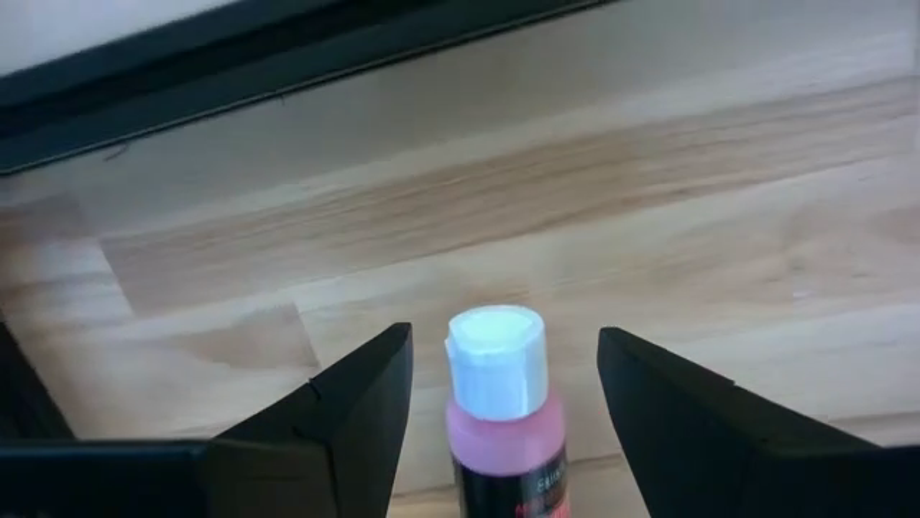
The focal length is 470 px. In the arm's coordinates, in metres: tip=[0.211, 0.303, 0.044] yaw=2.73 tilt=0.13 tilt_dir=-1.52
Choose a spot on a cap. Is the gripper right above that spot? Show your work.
Cap: at (498, 359)
Going straight down, the gripper lands at: (506, 329)
Error right in the image ≈ -0.003 m
Error up in the image ≈ -0.007 m
Image right, in the arm's axes = (cos(yaw), sin(yaw)) = (cos(2.73), sin(2.73)) = (-0.916, 0.400)
Image up, in the arm's axes = (-sin(yaw), cos(yaw)) = (-0.400, -0.916)
Move = error right · image right + error up · image up = -0.003 · (-0.916, 0.400) + (-0.007) · (-0.400, -0.916) = (0.006, 0.005) m
New position = tip + move = (0.211, 0.303) + (0.006, 0.005) = (0.217, 0.308) m
Distance to move = √(0.006² + 0.005²) = 0.008 m
Lined up (within 0.02 m)? 0.008 < 0.02, so yes
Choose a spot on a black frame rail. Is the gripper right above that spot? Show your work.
Black frame rail: at (288, 58)
Going straight down, the gripper lands at: (506, 329)
Error right in the image ≈ -0.050 m
Error up in the image ≈ 0.064 m
Image right, in the arm's axes = (cos(yaw), sin(yaw)) = (cos(2.73), sin(2.73)) = (-0.916, 0.400)
Image up, in the arm's axes = (-sin(yaw), cos(yaw)) = (-0.400, -0.916)
Move = error right · image right + error up · image up = -0.050 · (-0.916, 0.400) + 0.064 · (-0.400, -0.916) = (0.020, -0.079) m
New position = tip + move = (0.211, 0.303) + (0.020, -0.079) = (0.231, 0.224) m
Distance to move = √(0.020² + (-0.079)²) = 0.081 m
Lined up (within 0.02 m)? 0.081 ≥ 0.02, so no
